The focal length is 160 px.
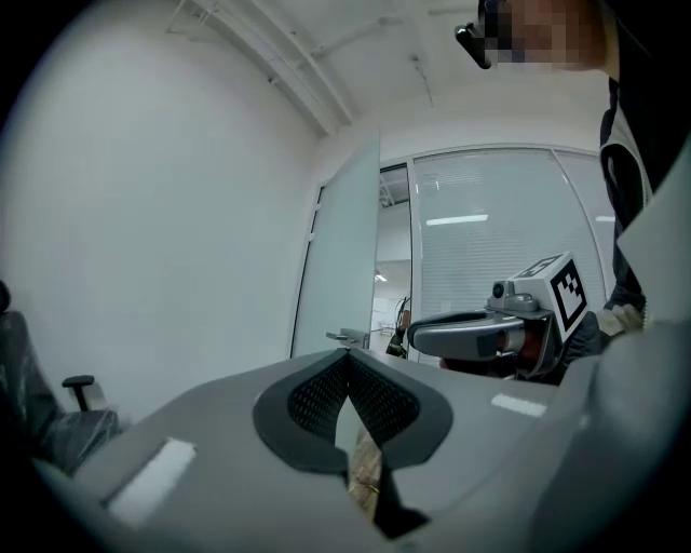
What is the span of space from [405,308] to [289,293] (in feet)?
2.862

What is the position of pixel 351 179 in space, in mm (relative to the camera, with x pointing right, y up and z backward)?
(32, 619, -981)

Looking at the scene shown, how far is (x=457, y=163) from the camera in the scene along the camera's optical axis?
874 millimetres

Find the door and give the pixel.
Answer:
[339,271]

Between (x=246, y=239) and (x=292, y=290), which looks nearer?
(x=246, y=239)

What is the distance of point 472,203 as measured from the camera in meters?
0.792

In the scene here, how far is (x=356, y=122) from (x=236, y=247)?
1.913m

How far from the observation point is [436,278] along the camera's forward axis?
0.822 meters

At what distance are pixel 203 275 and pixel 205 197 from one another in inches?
19.39

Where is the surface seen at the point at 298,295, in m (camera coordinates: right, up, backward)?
(-0.382, -0.170, -1.263)

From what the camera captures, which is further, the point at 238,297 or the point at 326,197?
the point at 326,197

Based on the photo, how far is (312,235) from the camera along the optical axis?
1.368 meters

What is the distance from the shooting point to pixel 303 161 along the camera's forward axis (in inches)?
57.31

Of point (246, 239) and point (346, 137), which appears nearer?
point (246, 239)

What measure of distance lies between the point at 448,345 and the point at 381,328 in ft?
2.782

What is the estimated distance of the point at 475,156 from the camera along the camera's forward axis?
2.666 feet

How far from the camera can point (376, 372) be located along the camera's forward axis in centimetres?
7.6

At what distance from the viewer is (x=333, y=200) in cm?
118.4
